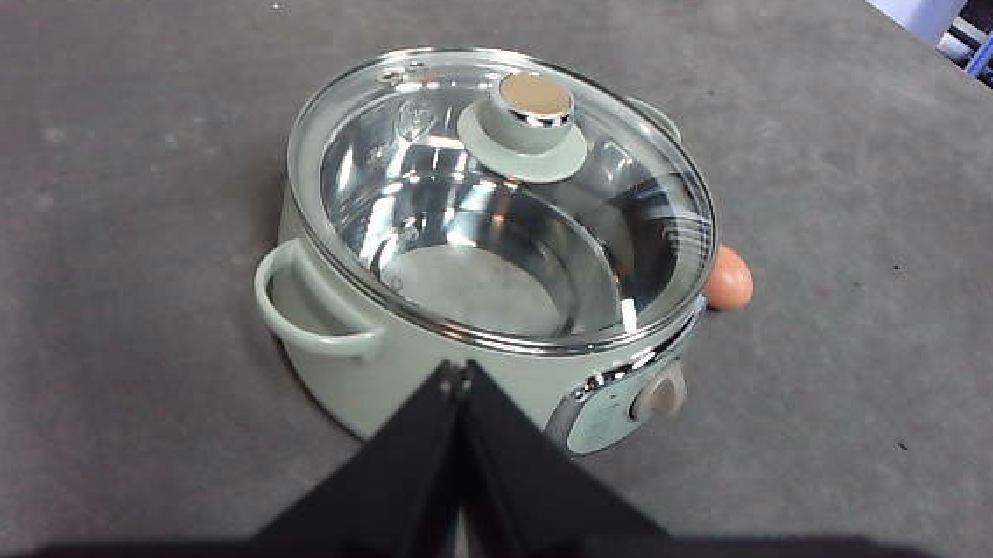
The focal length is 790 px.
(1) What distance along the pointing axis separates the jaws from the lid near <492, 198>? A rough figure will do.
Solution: Approx. 39 centimetres.
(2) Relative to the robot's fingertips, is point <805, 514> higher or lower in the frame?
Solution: Lower.
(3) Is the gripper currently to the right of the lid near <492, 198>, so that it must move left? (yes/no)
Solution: no
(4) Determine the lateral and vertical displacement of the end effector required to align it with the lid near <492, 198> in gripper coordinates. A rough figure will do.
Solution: 2 centimetres right, 10 centimetres down.
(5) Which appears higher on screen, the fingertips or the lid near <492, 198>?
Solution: The lid near <492, 198>.
